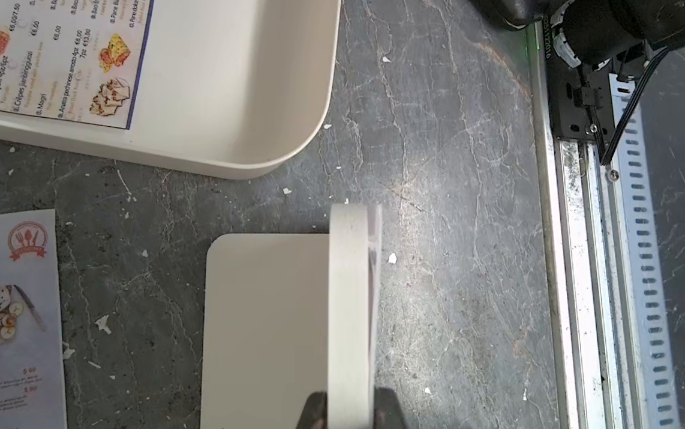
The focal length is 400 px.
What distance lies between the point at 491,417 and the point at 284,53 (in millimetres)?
315

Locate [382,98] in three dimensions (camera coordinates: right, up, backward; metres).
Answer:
(0.035, 0.093, -0.337)

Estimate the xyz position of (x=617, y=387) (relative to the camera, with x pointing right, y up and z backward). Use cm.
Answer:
(25.2, -14.7, -37.2)

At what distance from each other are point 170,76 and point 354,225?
0.252 m

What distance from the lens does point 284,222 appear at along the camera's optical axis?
0.987 feet

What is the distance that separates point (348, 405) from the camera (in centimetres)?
8.3

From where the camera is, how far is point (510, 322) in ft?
1.145

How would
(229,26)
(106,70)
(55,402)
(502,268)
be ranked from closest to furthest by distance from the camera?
(55,402) < (106,70) < (229,26) < (502,268)

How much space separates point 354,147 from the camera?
1.064 ft

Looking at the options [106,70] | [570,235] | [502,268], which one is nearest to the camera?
[106,70]

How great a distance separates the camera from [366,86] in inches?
13.11

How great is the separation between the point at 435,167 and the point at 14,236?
299 millimetres

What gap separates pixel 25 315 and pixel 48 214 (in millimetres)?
57

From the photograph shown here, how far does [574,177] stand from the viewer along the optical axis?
38.5 cm

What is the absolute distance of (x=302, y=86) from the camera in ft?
0.877

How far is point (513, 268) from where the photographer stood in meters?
0.356

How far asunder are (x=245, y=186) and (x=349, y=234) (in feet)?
0.731

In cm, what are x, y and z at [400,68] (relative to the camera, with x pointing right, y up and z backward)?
(5.1, 12.0, -34.5)

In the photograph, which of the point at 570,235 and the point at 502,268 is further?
the point at 570,235

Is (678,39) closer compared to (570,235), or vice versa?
(678,39)

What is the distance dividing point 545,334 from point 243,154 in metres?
0.294

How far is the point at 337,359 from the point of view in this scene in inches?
3.29
